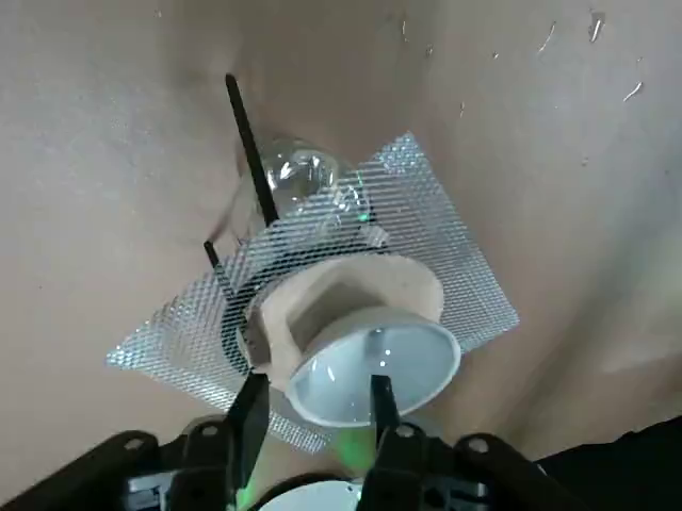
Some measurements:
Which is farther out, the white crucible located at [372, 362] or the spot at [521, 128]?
The spot at [521, 128] is the farther one.
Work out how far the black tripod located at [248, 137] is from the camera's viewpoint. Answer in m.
Roughly 0.198 metres from the viewpoint.
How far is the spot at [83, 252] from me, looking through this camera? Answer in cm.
I'd estimate 25.6 centimetres.
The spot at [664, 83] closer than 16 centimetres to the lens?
Nope.
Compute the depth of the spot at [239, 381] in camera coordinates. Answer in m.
About 0.164 metres from the camera.
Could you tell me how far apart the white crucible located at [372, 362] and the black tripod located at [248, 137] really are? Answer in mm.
Best guess: 120 millimetres.
